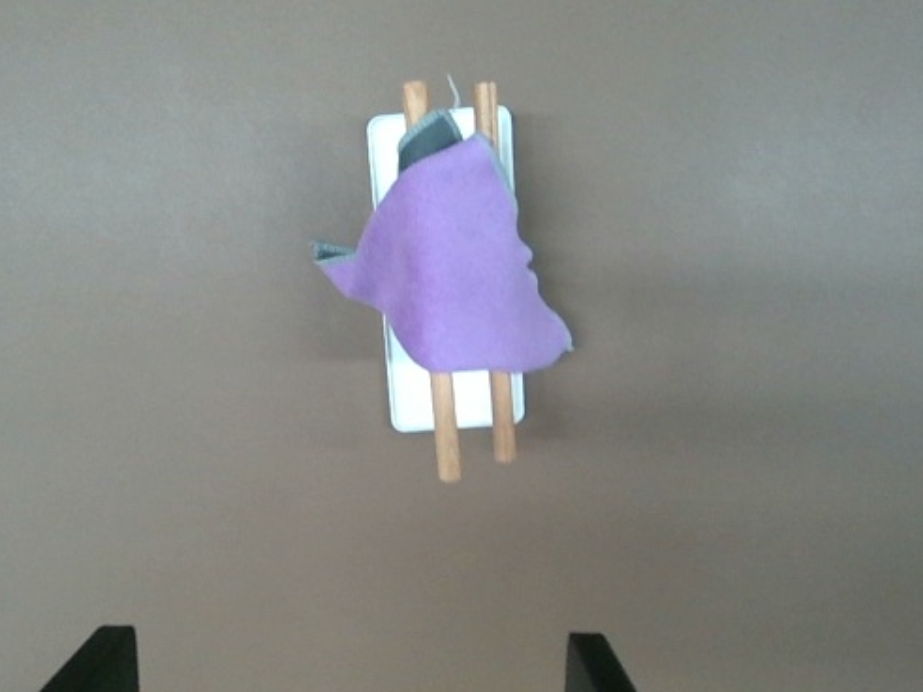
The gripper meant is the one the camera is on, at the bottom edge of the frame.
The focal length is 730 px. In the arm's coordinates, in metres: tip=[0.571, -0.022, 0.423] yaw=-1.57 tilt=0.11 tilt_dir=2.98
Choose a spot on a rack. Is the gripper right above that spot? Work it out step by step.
Rack: pixel (446, 431)
Spot straight below the gripper: (396, 373)
Offset right in the picture ≈ 0.034 m
Offset up in the picture ≈ -0.019 m
Picture right, in the arm's axes = (cos(yaw), sin(yaw)) = (cos(-1.57), sin(-1.57)) = (0.001, -1.000)
Picture up, in the arm's axes = (-sin(yaw), cos(yaw)) = (1.000, 0.001)
Move = offset right × picture right + offset up × picture up = 0.034 × (0.001, -1.000) + (-0.019) × (1.000, 0.001) = (-0.019, -0.034) m
New position = tip + move = (0.571, -0.022) + (-0.019, -0.034) = (0.552, -0.056) m
Length of the move = √((-0.019)² + (-0.034)²) = 0.039 m
Lined up (within 0.02 m)? 0.039 ≥ 0.02, so no
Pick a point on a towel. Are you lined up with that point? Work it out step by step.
Towel: pixel (453, 286)
Spot straight below the gripper: (396, 373)
Offset right in the picture ≈ 0.039 m
Offset up in the picture ≈ 0.072 m
Picture right, in the arm's axes = (cos(yaw), sin(yaw)) = (cos(-1.57), sin(-1.57)) = (0.001, -1.000)
Picture up, in the arm's axes = (-sin(yaw), cos(yaw)) = (1.000, 0.001)
Move = offset right × picture right + offset up × picture up = 0.039 × (0.001, -1.000) + 0.072 × (1.000, 0.001) = (0.072, -0.039) m
New position = tip + move = (0.571, -0.022) + (0.072, -0.039) = (0.643, -0.061) m
Length of the move = √(0.072² + (-0.039)²) = 0.082 m
Lined up (within 0.02 m)? 0.082 ≥ 0.02, so no
